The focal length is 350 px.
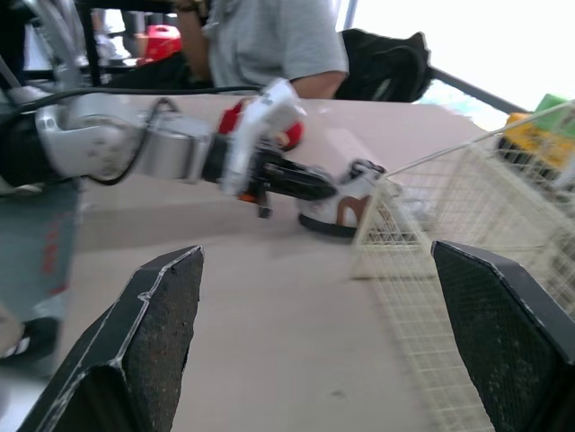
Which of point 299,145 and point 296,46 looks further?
point 296,46

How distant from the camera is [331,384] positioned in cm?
25.6

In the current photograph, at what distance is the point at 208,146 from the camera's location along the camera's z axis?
1.081 ft

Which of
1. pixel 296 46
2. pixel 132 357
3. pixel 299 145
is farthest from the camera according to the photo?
pixel 296 46

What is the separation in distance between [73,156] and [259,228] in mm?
183

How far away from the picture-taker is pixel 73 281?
28.8 cm

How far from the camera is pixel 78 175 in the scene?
0.312m

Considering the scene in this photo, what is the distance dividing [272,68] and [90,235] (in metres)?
0.686

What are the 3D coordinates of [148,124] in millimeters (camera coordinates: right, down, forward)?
(-121, -79, 308)

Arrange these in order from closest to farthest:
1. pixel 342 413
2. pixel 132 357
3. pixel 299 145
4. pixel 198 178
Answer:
1. pixel 132 357
2. pixel 342 413
3. pixel 198 178
4. pixel 299 145

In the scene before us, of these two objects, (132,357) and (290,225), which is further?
(290,225)

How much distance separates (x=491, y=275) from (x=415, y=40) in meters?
1.000

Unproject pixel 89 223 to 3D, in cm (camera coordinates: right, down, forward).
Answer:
(-19.2, 0.7, 34.2)

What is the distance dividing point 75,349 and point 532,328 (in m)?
0.080

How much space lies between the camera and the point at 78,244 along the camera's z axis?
0.319 meters

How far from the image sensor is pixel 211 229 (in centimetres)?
36.4

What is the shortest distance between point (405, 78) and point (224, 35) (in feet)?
1.583

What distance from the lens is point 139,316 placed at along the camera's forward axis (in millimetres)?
65

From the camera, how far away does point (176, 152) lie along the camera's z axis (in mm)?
321

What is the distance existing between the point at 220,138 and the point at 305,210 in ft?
0.385

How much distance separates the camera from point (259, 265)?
0.337 m

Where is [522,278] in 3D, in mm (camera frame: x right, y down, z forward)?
(48, 13, 71)

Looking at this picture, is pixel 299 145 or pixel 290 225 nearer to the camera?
pixel 290 225
